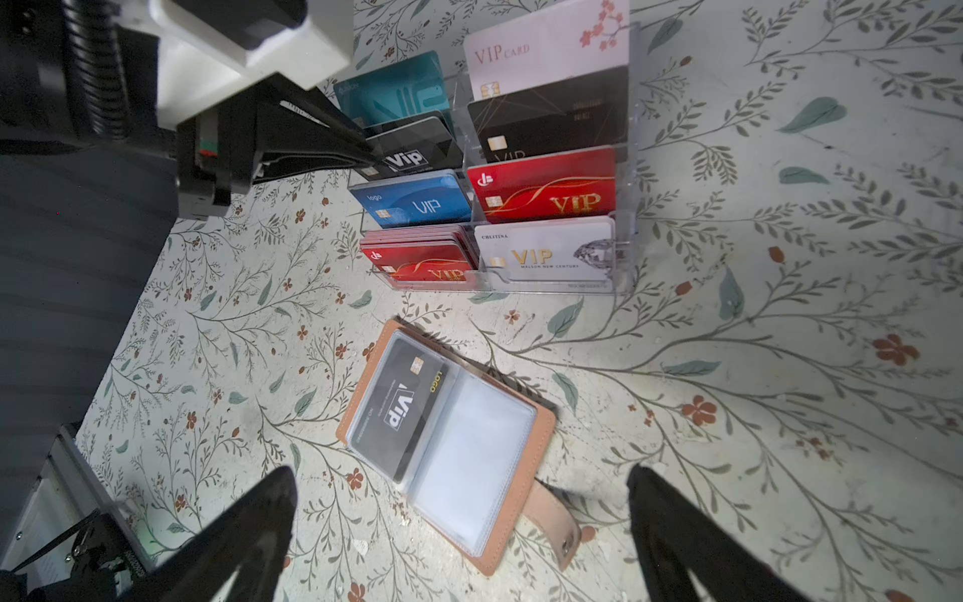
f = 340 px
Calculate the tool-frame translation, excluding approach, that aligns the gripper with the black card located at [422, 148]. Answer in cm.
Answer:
Left 2.6 cm, up 6.6 cm
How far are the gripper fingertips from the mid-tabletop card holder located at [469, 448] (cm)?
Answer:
Roughly 14.9 cm
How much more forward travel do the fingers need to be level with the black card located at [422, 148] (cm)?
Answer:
Roughly 18.8 cm
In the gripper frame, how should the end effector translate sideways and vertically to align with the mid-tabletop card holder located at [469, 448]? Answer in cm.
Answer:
Right 0.6 cm, down 10.8 cm
